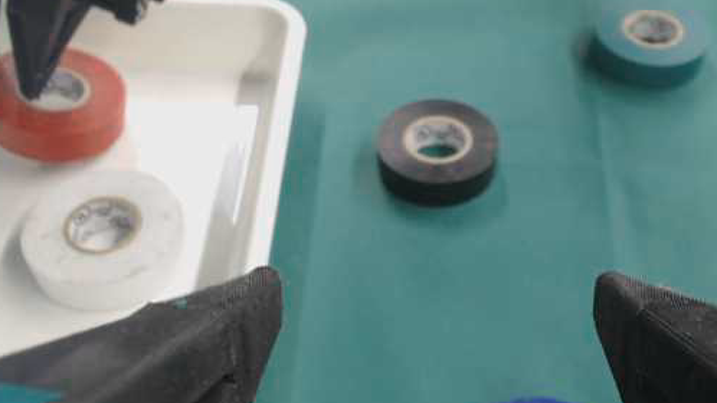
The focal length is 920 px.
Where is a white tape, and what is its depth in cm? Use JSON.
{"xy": [102, 238], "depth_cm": 45.1}
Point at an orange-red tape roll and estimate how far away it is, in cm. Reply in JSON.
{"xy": [26, 130], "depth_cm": 47.1}
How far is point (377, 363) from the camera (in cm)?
42.4
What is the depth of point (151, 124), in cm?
52.4
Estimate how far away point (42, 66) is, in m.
0.439
